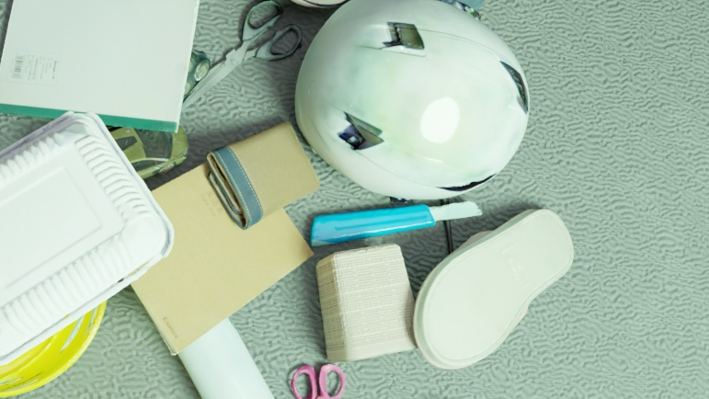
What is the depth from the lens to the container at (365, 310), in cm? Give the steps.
Edge pixels: (360, 247), (374, 357)
Physical span parallel to the image plane ≈ 11.8 cm
Span in the image = √((374 - 360)² + (357 - 247)²) = 111 px
Focal length ≈ 840 px
Distance = focal length × physical span / span in the image = 840 × 11.8 / 111 = 89.3 cm
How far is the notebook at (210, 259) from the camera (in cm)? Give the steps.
Edge pixels: (142, 304), (282, 208)
Physical span parallel to the image plane ≈ 17.6 cm
Span in the image = √((282 - 142)² + (304 - 208)²) = 170 px
Distance = focal length × physical span / span in the image = 840 × 17.6 / 170 = 87.0 cm
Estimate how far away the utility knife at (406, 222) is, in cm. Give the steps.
Edge pixels: (310, 232), (477, 205)
Physical span parallel to the image plane ≈ 19.0 cm
Span in the image = √((477 - 310)² + (232 - 205)²) = 169 px
Distance = focal length × physical span / span in the image = 840 × 19.0 / 169 = 94.4 cm
